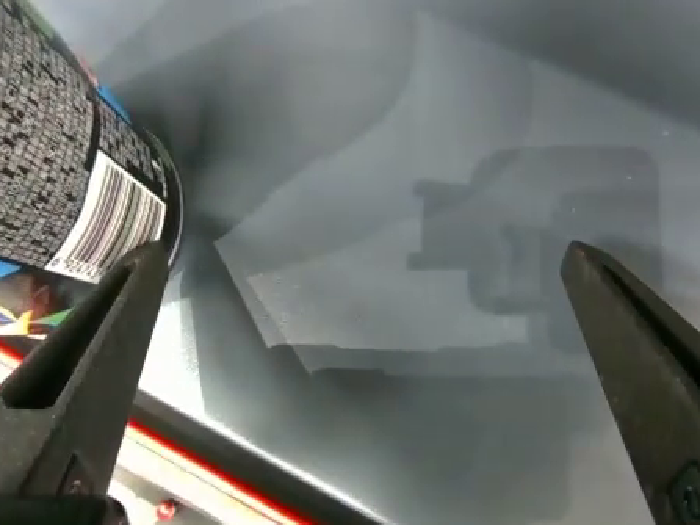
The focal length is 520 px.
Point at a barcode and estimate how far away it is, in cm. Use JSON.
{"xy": [121, 221], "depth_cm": 12.1}
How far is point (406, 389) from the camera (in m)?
0.139
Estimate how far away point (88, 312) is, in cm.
9.7
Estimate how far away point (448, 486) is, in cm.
13.4
